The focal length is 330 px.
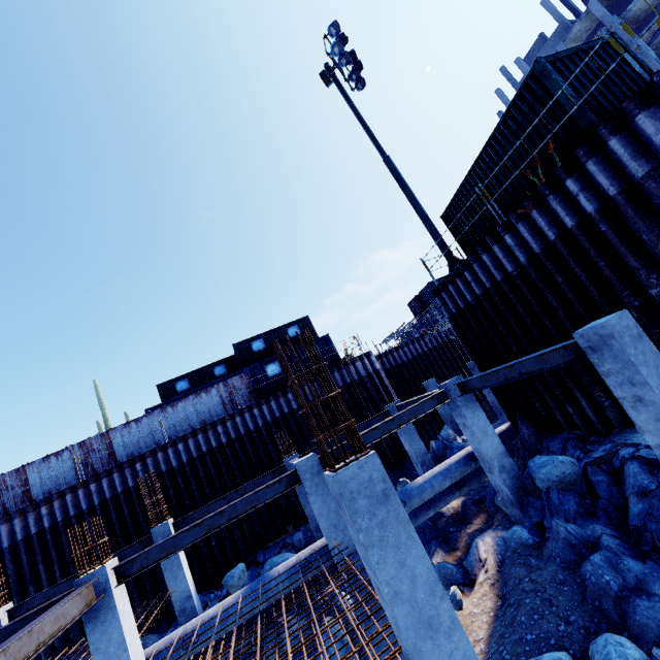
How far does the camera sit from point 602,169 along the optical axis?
6652 millimetres

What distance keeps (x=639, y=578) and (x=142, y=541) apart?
13528mm

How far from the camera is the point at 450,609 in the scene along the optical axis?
3533 millimetres

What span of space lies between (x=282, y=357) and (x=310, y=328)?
833 inches

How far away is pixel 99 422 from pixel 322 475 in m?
27.5

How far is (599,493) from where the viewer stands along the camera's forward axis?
729 centimetres

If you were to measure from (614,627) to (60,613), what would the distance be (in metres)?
9.17

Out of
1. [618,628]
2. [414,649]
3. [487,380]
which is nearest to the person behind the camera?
[414,649]

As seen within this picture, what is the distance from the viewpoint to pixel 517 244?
8.94m

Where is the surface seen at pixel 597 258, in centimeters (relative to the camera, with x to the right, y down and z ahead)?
(590, -158, 728)

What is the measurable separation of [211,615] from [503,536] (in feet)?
25.9

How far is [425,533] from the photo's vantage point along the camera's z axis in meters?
12.2

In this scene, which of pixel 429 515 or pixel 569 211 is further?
pixel 429 515

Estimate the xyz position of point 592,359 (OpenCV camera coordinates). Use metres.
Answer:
(4.55, 0.51, 5.72)

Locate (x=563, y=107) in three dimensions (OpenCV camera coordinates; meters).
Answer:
(5.47, -5.21, 7.73)

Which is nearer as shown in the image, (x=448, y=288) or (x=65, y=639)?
(x=448, y=288)

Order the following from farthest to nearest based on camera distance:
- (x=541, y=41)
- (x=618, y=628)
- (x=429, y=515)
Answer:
(x=541, y=41) > (x=429, y=515) > (x=618, y=628)

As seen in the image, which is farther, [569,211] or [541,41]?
[541,41]

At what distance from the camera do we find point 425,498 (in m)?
10.6

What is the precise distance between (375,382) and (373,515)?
53.1ft

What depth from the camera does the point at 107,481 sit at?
15.6 metres

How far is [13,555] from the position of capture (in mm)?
14102

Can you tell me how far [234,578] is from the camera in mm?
12406
